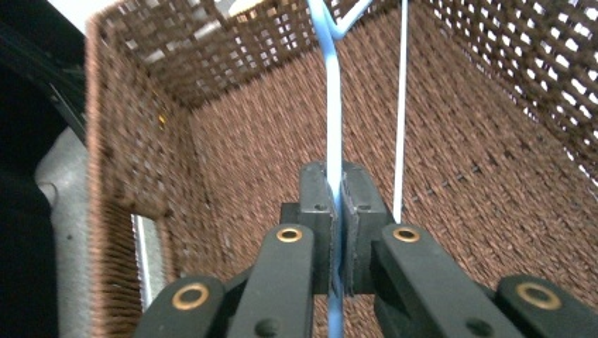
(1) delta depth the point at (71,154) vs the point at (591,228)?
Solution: About 99.3 centimetres.
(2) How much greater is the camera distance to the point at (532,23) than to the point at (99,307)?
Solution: Close to 6.0 centimetres.
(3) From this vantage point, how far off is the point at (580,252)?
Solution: It's 17.8 centimetres away.
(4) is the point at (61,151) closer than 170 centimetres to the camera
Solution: Yes.
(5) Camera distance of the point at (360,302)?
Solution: Estimated at 20.4 centimetres.
